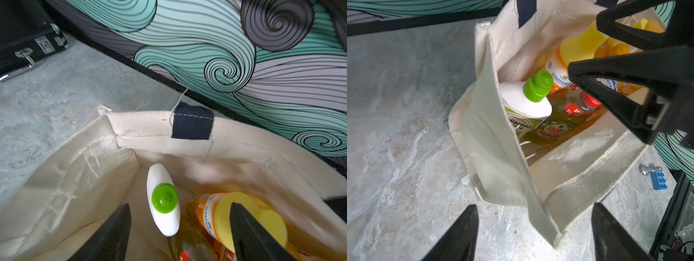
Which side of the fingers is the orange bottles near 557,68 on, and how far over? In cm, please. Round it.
4 to the right
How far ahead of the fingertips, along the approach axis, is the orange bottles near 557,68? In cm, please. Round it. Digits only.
20
